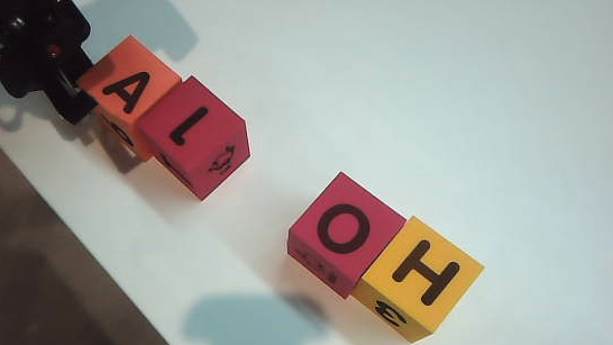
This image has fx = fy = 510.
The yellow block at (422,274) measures 4.8 cm across.
